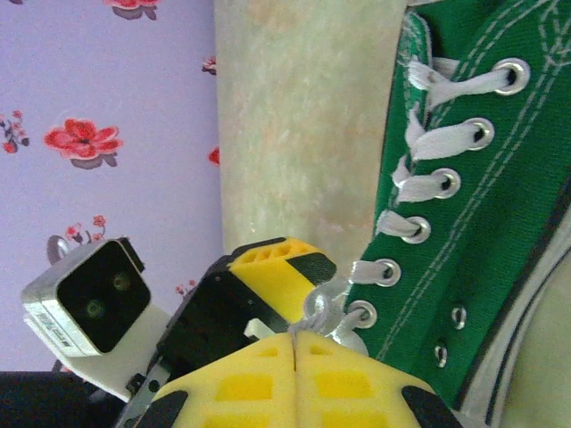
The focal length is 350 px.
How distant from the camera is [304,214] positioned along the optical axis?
30.2 cm

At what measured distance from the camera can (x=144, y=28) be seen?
0.62 m

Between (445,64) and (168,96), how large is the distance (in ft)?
2.06

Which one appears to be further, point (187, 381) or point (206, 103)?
point (206, 103)

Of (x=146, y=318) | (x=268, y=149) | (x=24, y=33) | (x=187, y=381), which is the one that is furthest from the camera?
(x=24, y=33)

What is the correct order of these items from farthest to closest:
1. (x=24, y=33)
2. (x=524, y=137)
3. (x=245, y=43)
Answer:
(x=24, y=33) > (x=245, y=43) > (x=524, y=137)

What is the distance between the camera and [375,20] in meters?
0.20

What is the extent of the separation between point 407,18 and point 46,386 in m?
0.26

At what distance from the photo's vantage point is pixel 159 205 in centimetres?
65.2

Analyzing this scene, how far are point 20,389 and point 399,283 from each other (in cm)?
20.5

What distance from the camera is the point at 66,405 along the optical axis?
0.627 feet

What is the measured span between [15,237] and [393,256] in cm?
66.5

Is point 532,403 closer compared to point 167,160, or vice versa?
point 532,403

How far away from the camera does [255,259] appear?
20.8 cm

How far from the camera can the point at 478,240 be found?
10.7 cm

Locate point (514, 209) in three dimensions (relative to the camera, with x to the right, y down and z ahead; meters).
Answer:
(0.064, -0.002, 0.098)

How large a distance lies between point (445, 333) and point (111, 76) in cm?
67.5

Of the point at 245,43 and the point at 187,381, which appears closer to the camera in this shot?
the point at 187,381

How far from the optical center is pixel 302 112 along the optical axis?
293 mm

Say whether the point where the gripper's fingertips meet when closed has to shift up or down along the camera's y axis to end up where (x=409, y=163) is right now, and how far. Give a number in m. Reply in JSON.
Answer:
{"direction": "up", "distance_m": 0.054}

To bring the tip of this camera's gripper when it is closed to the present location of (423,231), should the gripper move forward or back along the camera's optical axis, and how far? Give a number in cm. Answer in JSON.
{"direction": "forward", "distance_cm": 1.8}

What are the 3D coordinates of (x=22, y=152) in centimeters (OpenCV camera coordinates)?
(-43.7, -10.2, 56.7)

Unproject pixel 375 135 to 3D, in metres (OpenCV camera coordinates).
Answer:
(0.052, -0.047, 0.206)

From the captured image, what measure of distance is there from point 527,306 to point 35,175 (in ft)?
2.26

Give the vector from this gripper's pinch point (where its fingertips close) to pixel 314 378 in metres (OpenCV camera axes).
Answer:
(0.003, -0.004, -0.025)

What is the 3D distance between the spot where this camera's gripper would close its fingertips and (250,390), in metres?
0.02

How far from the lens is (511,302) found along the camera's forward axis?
0.350 ft
